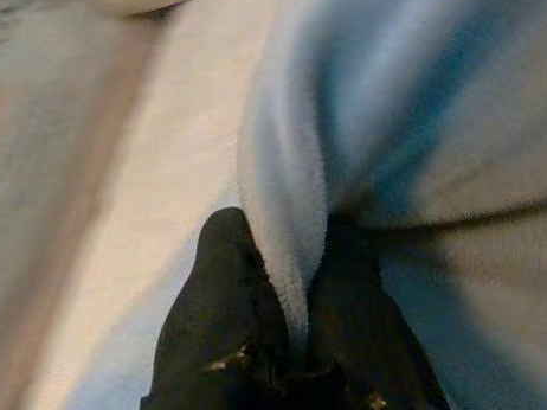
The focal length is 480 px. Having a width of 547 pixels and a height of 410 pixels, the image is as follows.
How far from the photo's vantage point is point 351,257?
0.07 meters

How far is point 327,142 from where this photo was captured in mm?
72

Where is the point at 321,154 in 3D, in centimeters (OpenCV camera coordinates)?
(0.7, -0.7, 7.2)

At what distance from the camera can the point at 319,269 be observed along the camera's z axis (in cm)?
7.0

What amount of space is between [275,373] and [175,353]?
13mm

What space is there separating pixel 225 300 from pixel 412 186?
1.57 inches

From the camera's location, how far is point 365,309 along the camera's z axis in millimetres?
65

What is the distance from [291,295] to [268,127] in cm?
2.4

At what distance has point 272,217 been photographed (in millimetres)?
69

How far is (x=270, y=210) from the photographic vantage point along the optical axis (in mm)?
70

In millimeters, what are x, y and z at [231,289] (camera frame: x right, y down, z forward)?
(-6, 11, 64)

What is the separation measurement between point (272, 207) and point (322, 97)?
0.02m

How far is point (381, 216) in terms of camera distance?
3.39 inches

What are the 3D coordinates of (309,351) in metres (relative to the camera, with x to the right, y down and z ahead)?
(0.005, 0.019, 0.065)

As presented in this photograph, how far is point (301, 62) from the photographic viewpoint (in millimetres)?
67

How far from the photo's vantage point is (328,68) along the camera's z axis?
0.07 meters
